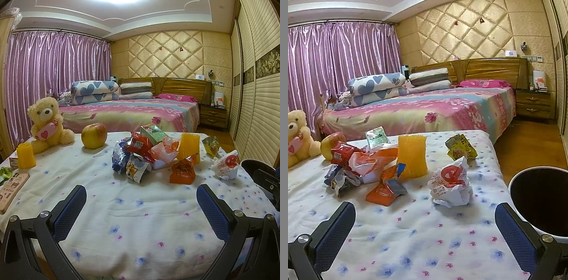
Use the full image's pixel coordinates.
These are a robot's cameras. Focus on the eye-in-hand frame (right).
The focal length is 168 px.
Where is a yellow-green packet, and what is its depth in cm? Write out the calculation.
Location: (460, 147)
Endpoints: (450, 137), (467, 160)
Size in pixels = √((467 − 450)² + (160 − 137)²) = 29 px
Actual size ≈ 5.9 cm
Depth = focal length × actual size ÷ size in pixels = 168 × 5.9 ÷ 29 = 34.2 cm
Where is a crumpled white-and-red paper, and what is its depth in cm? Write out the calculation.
Location: (451, 182)
Endpoints: (446, 165), (453, 206)
Size in pixels = √((453 − 446)² + (206 − 165)²) = 42 px
Actual size ≈ 5.8 cm
Depth = focal length × actual size ÷ size in pixels = 168 × 5.8 ÷ 42 = 23.2 cm
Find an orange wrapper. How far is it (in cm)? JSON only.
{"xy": [386, 191], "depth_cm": 26.9}
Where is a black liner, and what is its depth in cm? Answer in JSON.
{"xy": [553, 201], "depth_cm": 28.8}
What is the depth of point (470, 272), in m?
0.138
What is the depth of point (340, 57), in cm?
216.9
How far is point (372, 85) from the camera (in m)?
1.722
